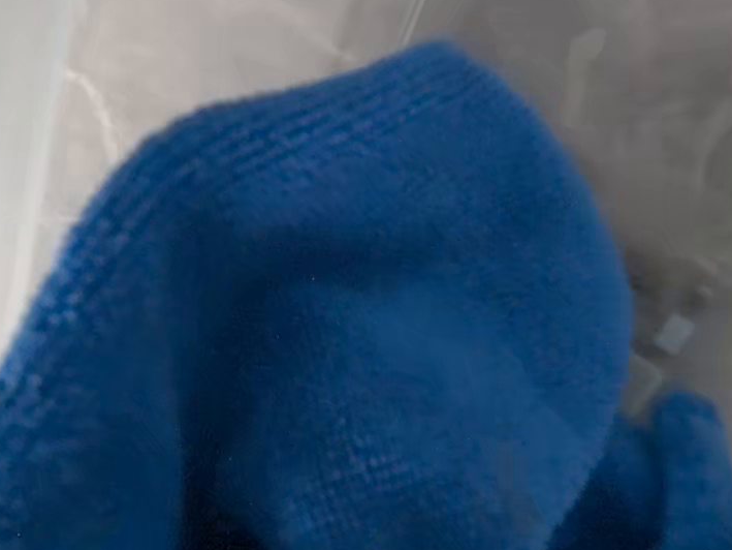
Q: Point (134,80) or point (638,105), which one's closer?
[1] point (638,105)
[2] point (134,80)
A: 1
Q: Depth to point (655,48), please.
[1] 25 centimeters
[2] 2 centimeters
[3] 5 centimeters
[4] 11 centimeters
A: 4
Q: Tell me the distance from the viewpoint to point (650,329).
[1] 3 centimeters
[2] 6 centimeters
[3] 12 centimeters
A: 3
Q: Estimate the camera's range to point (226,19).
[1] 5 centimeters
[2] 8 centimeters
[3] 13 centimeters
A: 3
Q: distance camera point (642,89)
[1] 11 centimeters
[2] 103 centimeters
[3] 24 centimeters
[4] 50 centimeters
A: 1
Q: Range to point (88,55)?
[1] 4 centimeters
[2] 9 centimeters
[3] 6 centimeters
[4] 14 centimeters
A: 4
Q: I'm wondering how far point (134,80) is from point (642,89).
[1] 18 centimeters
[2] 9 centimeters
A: 2
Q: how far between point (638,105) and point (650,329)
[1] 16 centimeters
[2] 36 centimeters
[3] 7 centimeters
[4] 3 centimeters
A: 4
